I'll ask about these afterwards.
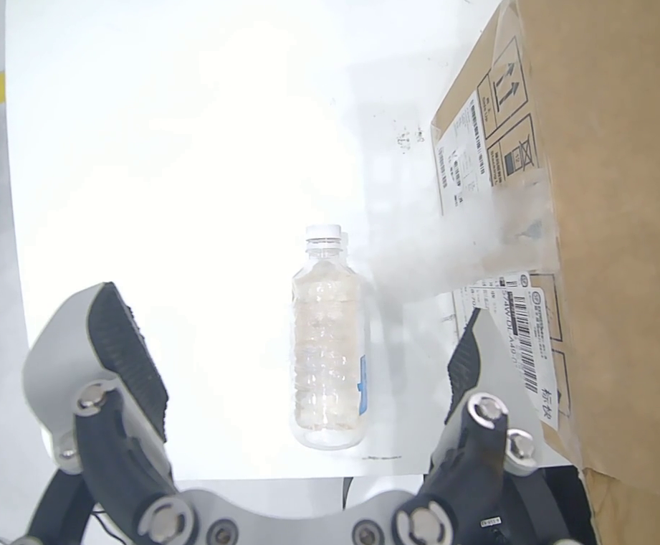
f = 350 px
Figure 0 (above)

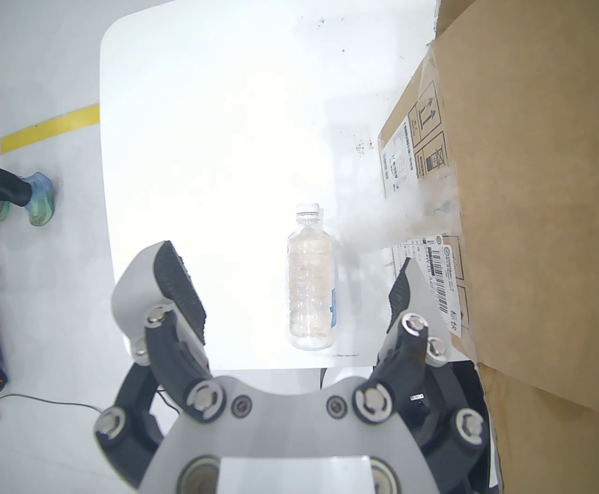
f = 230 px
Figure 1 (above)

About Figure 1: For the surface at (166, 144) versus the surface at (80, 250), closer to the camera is the surface at (166, 144).
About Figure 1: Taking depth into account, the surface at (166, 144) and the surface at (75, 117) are 1221 mm apart.
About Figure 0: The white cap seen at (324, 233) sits 289 mm from the camera.
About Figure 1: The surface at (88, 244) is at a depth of 1045 mm.
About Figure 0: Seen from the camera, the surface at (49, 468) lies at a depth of 936 mm.
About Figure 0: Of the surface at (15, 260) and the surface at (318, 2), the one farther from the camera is the surface at (15, 260).
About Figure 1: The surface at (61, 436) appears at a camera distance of 1091 mm.
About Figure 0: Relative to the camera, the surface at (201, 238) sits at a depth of 323 mm.
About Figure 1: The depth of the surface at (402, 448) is 50 mm.
